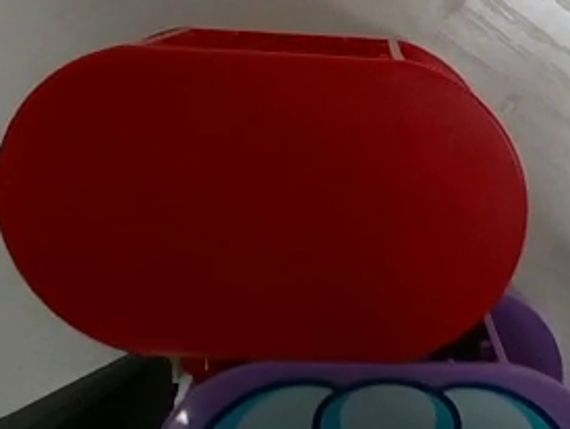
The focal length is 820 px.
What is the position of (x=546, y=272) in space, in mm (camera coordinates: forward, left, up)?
(146, -48, -11)

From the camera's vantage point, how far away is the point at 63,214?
10.2 centimetres

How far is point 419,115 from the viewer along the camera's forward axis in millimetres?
95

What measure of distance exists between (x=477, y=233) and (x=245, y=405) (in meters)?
0.037

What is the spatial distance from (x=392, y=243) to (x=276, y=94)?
0.022 meters

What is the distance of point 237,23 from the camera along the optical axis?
138 millimetres

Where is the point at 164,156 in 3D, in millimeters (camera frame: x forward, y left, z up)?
(99, 13, 7)

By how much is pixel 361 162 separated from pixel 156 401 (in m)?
0.068

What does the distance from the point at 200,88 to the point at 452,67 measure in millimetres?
56

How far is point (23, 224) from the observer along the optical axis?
103 mm

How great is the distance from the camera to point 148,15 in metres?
0.139

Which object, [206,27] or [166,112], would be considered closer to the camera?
[166,112]

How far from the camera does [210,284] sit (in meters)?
0.103

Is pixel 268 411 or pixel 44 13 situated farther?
pixel 44 13

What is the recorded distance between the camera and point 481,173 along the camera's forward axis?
96mm

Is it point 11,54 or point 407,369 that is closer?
point 407,369

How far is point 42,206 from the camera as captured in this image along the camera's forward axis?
10.2 cm

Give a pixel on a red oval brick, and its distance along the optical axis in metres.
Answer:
[262, 197], 0.099 metres
